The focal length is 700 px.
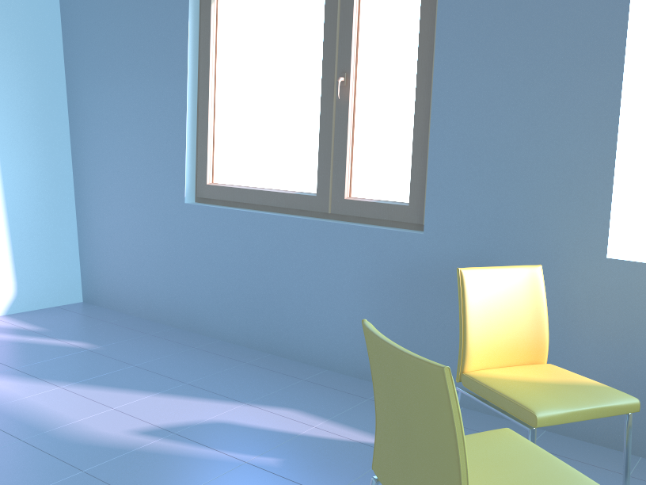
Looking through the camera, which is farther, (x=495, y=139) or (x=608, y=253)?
(x=495, y=139)

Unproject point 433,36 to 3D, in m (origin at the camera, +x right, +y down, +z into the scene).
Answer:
(0.47, -0.87, 2.95)

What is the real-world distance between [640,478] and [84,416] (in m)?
2.03

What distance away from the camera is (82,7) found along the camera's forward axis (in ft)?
13.9

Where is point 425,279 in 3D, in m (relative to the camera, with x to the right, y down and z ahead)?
(0.44, 0.16, 3.03)

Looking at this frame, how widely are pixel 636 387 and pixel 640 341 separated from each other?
0.17 m

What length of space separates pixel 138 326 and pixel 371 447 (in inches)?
74.9

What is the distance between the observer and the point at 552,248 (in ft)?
8.83

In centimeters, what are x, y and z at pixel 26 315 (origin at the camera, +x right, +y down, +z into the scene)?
(-173, 42, 413)

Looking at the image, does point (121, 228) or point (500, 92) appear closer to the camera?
point (500, 92)

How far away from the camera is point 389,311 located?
3.15m

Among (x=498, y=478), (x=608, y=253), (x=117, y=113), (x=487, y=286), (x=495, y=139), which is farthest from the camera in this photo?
(x=117, y=113)

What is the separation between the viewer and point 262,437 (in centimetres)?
262

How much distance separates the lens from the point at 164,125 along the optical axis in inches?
154

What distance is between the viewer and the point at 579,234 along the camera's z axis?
2623mm

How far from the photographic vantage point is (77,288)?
4465mm

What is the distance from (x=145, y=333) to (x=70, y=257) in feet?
3.01

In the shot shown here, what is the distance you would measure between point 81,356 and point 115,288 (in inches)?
35.3

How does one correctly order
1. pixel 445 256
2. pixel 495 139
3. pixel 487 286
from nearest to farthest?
pixel 487 286 < pixel 495 139 < pixel 445 256

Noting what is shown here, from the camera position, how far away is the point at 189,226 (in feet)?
12.7

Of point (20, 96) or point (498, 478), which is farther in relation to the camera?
point (20, 96)

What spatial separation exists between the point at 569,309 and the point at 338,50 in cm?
155

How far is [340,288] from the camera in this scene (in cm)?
330
